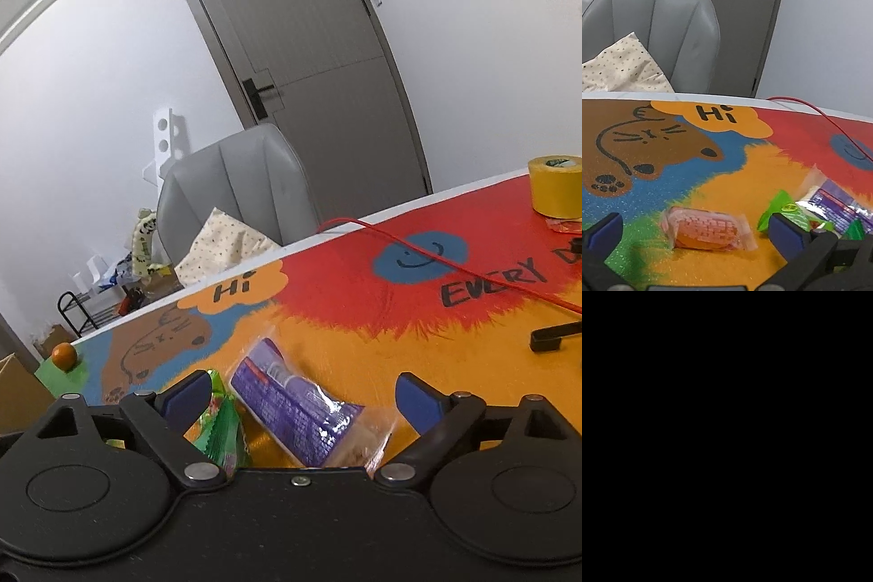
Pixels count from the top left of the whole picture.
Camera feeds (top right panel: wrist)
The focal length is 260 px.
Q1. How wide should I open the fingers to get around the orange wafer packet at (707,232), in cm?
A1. Roughly 2.9cm

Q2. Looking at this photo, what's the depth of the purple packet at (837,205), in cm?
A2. Roughly 19.7cm

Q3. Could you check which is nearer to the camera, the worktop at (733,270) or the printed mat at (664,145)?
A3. The worktop

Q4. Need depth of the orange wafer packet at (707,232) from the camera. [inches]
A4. Roughly 6.8in

